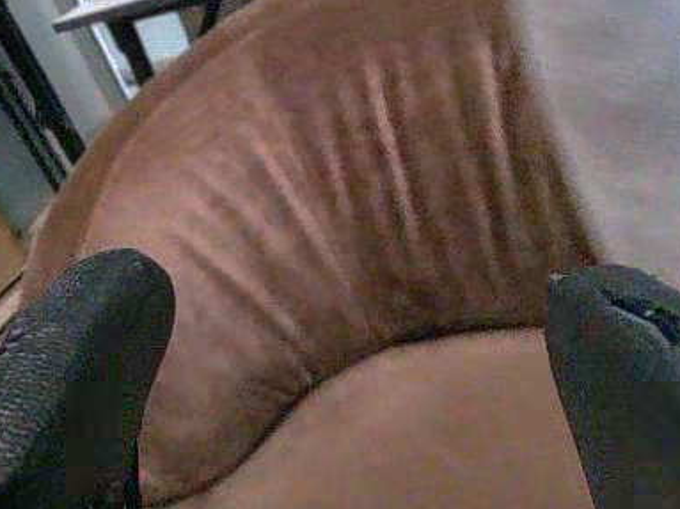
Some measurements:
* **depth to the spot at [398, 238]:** 0.703 m
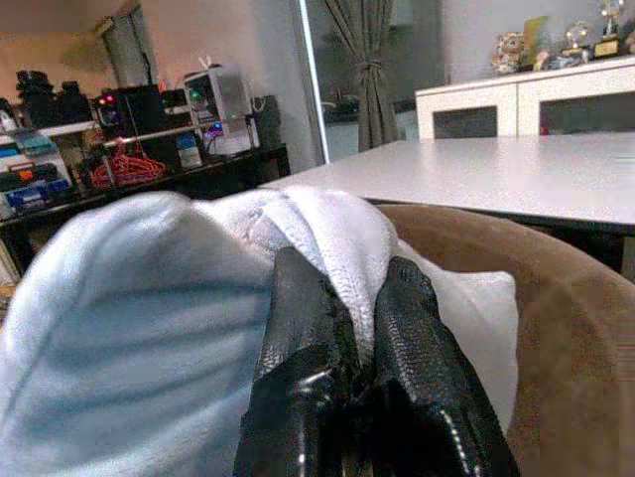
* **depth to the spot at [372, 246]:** 0.086 m
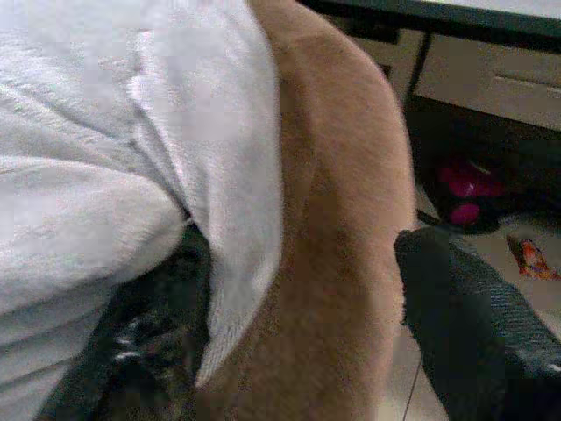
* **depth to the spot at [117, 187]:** 0.066 m
